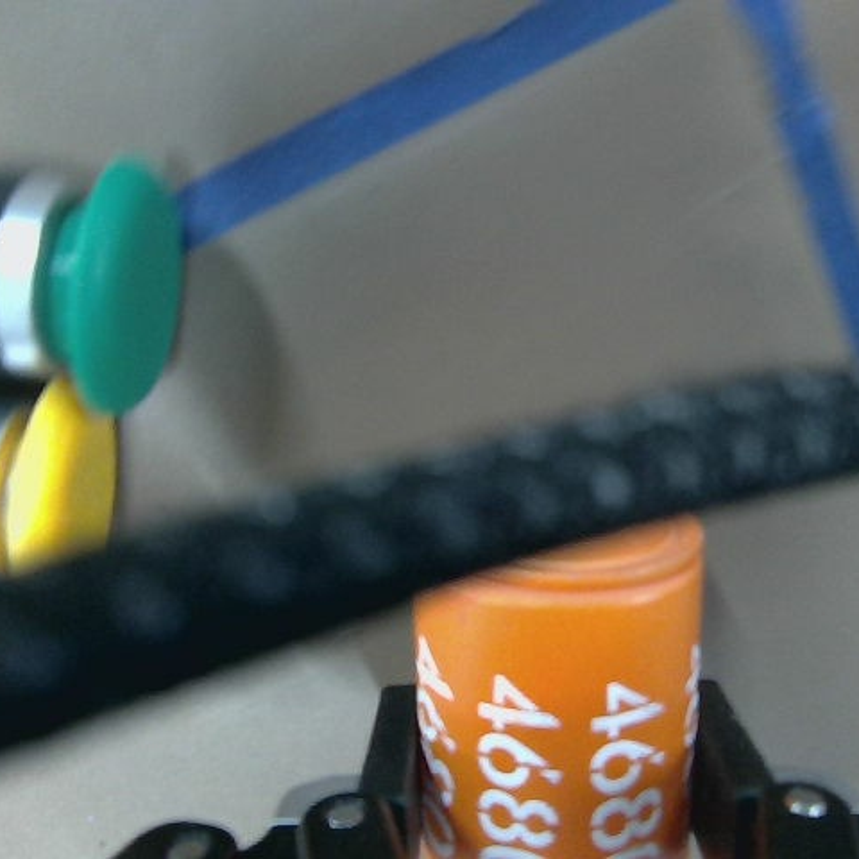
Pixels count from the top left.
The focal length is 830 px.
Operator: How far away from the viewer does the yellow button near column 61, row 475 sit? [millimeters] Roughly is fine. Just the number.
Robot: 127
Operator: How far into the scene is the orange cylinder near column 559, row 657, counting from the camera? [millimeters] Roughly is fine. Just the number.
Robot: 115
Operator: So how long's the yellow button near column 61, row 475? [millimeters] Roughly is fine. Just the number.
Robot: 27
